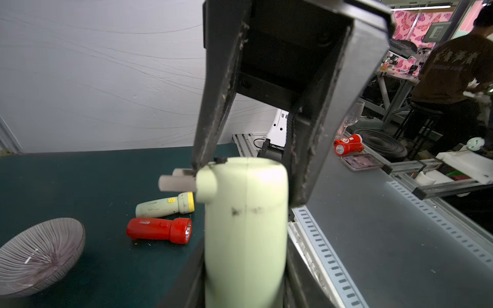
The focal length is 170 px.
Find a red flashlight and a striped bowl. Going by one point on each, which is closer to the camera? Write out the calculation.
Red flashlight: pixel (142, 228), depth ≈ 34.2 cm
Striped bowl: pixel (38, 257), depth ≈ 29.7 cm
Comparison: 29.7 < 34.2
Closer to the camera: striped bowl
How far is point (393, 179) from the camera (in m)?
0.595
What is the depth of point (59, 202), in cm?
40.4
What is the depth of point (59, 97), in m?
0.524
